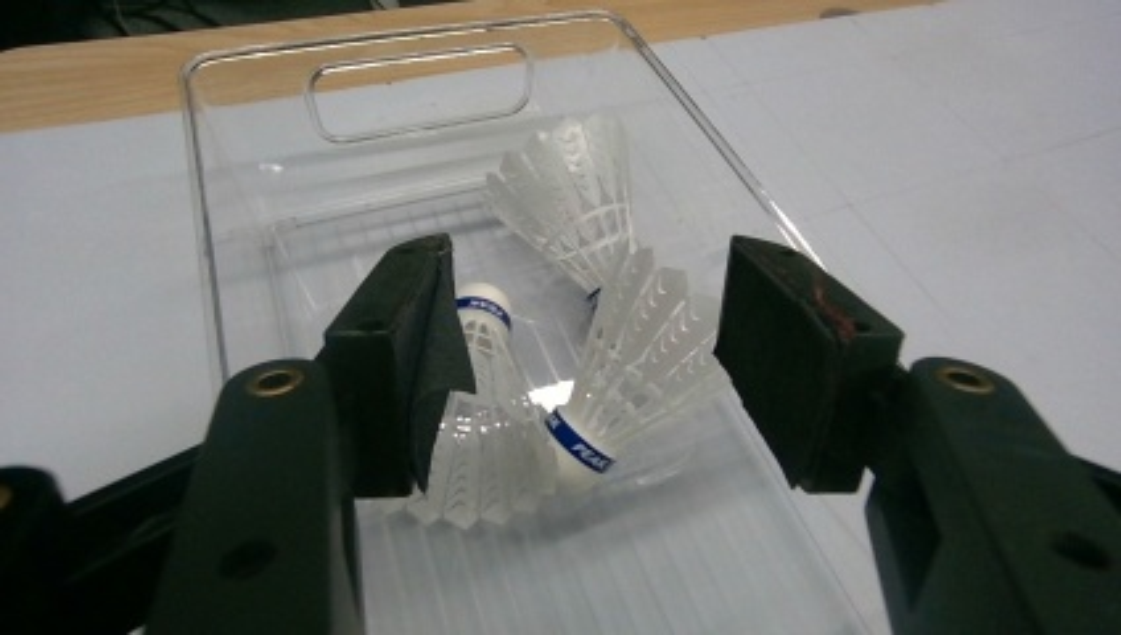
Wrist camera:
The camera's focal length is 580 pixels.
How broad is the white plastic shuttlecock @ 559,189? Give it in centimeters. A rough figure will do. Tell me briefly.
Just about 5 centimeters.
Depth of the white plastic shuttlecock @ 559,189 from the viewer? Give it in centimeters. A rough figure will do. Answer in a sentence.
The white plastic shuttlecock @ 559,189 sits about 21 centimeters away.
